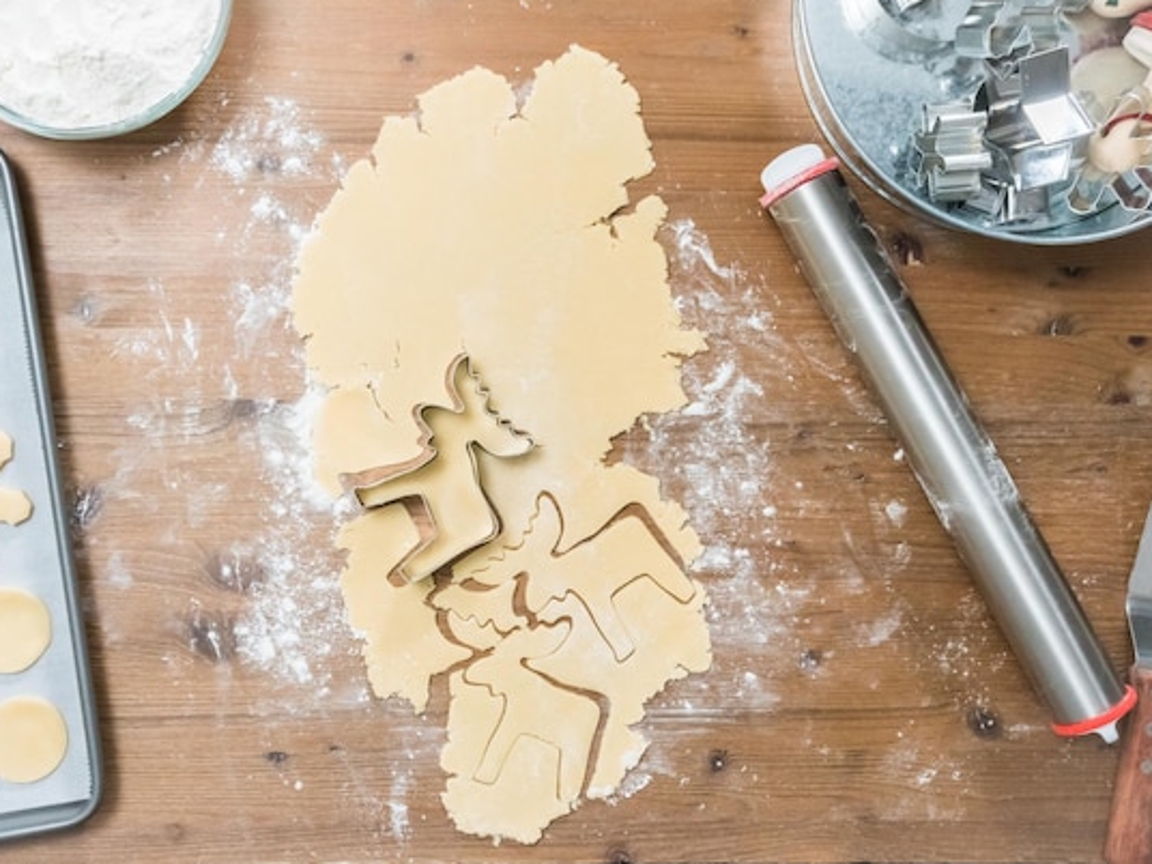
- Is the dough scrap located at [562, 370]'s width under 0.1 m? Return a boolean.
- false
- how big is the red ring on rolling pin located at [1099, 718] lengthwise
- 0.053 m
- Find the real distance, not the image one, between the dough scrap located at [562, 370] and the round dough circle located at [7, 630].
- 0.388 m
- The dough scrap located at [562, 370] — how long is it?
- 0.490 m
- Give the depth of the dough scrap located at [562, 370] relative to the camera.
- 1.156 m
